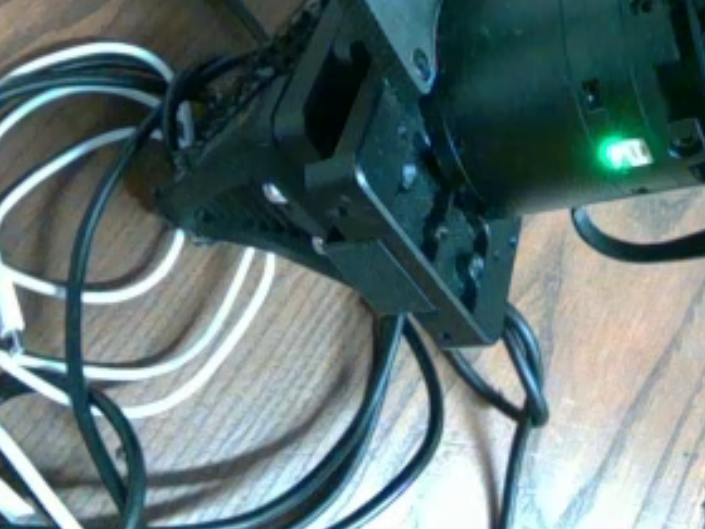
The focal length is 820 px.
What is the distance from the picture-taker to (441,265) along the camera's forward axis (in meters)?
0.178

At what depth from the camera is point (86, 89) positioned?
0.841 feet

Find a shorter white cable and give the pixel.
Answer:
(180, 361)

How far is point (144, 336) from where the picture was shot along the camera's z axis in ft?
0.833

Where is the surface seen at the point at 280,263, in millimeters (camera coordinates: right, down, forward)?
(-24, -1, 275)

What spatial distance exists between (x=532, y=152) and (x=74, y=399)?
5.80 inches

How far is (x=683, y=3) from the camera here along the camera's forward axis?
0.144 metres

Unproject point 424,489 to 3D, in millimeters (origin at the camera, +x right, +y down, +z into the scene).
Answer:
(24, 75, 280)

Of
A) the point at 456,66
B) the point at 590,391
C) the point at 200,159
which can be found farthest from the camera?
the point at 590,391

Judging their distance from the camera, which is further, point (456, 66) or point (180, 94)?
point (180, 94)

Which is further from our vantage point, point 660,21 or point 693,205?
point 693,205

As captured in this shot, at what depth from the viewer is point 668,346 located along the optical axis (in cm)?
33.0

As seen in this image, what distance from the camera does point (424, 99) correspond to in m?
0.173

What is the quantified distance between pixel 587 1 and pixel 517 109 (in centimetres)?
2.5

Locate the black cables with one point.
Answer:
[273, 507]

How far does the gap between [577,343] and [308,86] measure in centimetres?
18.3

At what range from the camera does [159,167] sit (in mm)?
264

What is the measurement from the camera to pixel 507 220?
0.666 ft

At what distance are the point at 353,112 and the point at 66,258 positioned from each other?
0.126 metres
